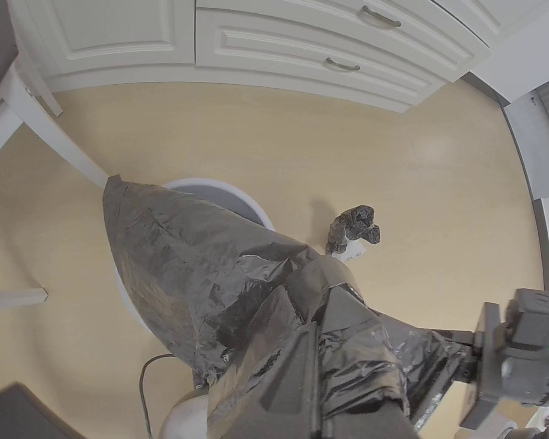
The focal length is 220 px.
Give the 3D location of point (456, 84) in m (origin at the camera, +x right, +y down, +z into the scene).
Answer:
(1.183, -0.928, 1.021)

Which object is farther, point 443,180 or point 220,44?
point 443,180

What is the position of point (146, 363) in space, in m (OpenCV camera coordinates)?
(-0.315, 0.332, 0.444)

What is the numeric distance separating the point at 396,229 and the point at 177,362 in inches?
28.90

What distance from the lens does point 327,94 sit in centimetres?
68.8

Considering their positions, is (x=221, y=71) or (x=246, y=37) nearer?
(x=246, y=37)

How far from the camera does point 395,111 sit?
762 mm

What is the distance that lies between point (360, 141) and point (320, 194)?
266 mm

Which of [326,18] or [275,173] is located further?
[275,173]

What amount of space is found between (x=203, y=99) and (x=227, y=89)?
0.083 meters

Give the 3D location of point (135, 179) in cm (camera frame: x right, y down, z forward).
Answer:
(-35.0, -9.7, 52.0)

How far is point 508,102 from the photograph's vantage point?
1171mm

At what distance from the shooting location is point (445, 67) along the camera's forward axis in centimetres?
46.7

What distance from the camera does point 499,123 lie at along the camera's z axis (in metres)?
1.139

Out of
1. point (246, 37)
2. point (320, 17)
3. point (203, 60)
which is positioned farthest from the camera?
point (203, 60)

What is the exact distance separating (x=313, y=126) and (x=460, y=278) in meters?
0.845

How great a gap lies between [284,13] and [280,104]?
292 mm

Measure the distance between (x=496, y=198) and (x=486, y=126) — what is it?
23.15 inches

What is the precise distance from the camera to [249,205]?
328 mm

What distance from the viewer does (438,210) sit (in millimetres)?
734

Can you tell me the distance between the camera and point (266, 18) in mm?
392

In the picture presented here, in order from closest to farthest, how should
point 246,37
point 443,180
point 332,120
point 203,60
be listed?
point 246,37, point 203,60, point 332,120, point 443,180

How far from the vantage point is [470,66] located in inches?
17.03
